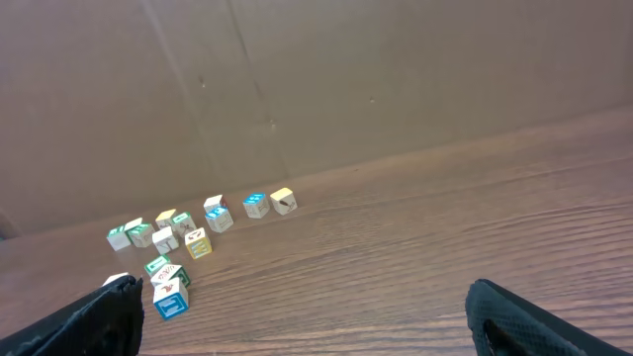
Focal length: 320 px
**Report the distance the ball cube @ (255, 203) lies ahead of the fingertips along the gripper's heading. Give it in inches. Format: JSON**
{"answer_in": 15.3}

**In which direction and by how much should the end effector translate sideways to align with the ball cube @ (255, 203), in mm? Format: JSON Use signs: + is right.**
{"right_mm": -98}

